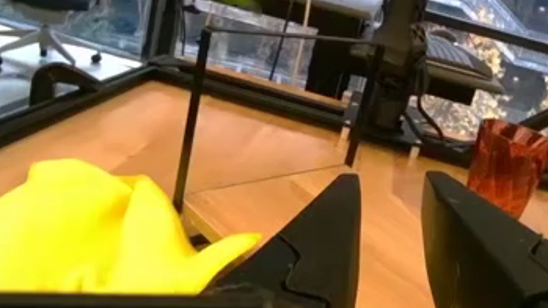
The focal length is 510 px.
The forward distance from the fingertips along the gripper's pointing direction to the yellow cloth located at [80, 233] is 182 millimeters.
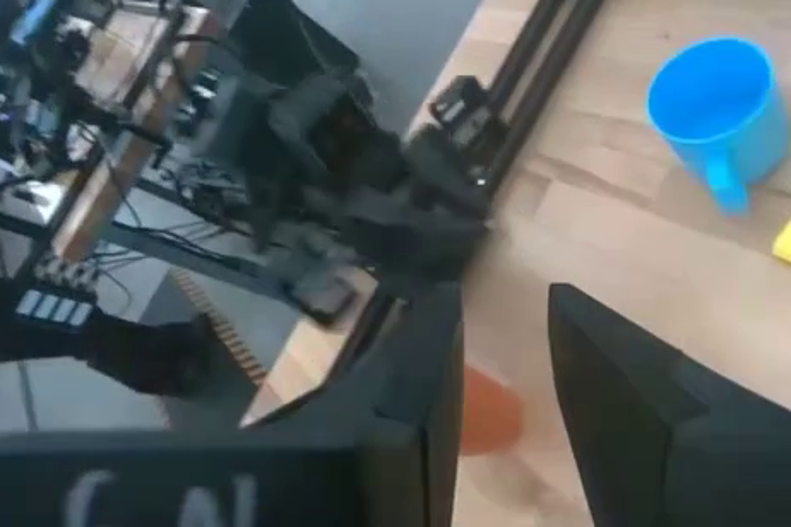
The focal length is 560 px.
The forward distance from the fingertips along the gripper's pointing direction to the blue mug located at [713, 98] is 360 millimeters.
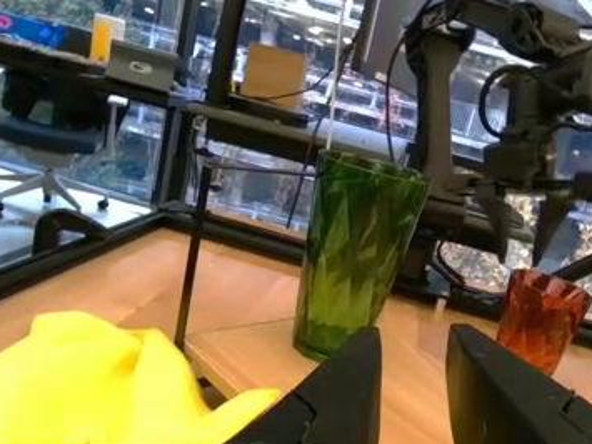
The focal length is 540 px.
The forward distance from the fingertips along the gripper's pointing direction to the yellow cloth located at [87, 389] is 184 millimeters.
